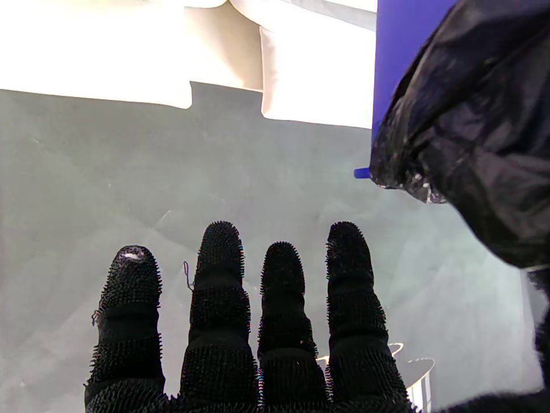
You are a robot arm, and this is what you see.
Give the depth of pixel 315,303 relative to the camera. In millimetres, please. 579 millimeters.
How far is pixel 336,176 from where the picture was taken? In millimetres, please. 603 millimeters.
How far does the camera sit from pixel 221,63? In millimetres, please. 493 millimeters.
